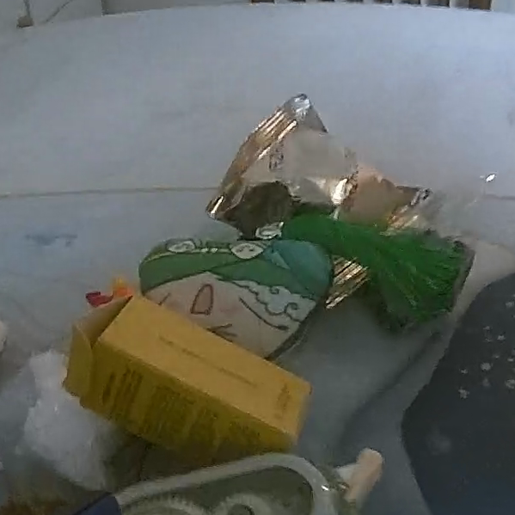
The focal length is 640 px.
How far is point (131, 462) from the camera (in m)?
0.225
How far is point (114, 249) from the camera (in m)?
0.316
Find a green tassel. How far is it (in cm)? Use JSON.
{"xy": [416, 272], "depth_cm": 23.4}
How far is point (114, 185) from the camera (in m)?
0.355
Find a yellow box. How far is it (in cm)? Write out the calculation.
Location: (181, 388)
Edge pixels: (73, 330), (293, 445)
Span in pixels = √((293 - 73)² + (445 - 330)²) = 248 px
Physical span ≈ 8.1 cm
Depth = focal length × physical span / span in pixels = 640 × 8.1 / 248 = 20.9 cm
